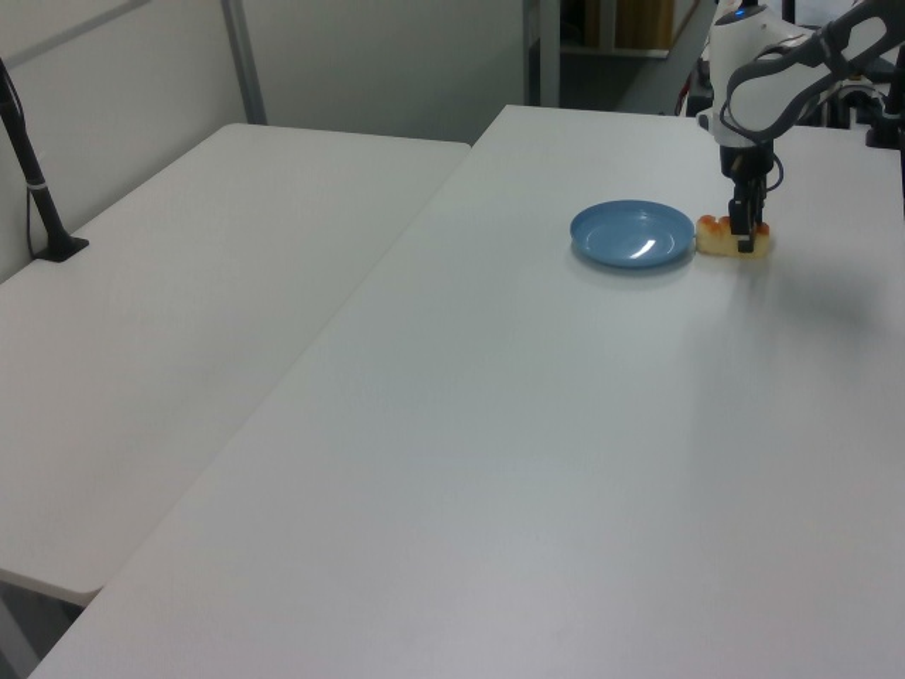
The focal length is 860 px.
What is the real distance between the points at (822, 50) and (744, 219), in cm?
31.2
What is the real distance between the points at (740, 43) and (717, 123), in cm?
12.4
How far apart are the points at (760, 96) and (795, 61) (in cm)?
5.8
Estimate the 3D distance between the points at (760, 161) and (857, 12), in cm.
30.4
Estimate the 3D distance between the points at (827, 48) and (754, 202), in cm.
32.1
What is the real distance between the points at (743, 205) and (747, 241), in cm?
7.6
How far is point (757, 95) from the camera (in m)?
1.072
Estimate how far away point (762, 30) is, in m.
1.139
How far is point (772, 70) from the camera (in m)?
1.055
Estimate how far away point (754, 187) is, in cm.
129.0
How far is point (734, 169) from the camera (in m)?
1.264
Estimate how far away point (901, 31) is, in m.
0.948
